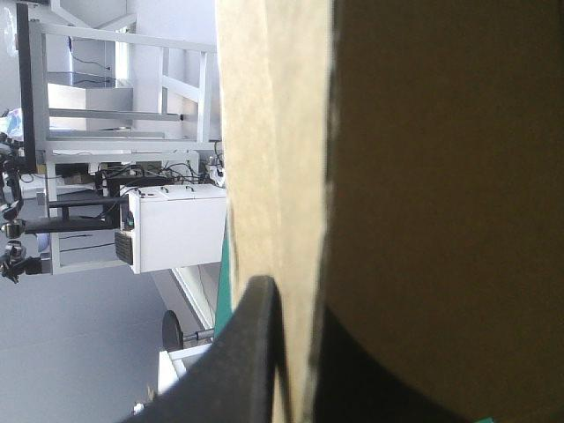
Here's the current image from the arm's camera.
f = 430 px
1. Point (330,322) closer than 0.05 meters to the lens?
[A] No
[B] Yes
A
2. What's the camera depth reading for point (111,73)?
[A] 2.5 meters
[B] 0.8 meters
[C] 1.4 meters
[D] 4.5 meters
D
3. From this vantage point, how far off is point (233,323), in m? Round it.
0.1 meters
